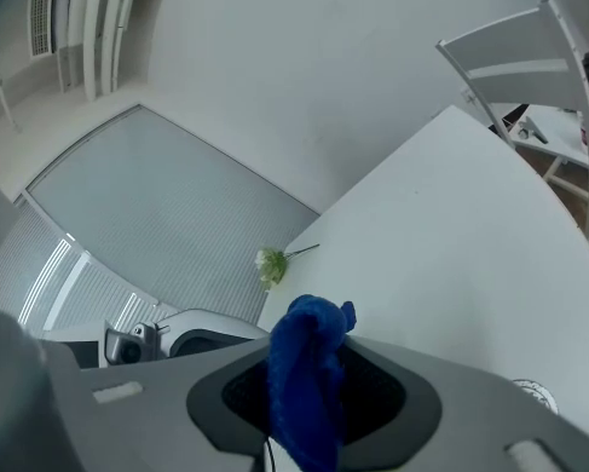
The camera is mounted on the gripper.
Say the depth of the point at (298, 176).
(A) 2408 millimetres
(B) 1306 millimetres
B
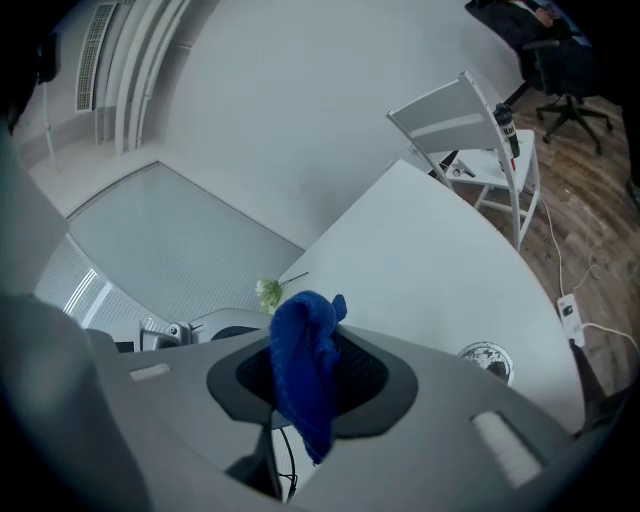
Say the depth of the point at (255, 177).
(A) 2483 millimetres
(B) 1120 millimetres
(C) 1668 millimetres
B
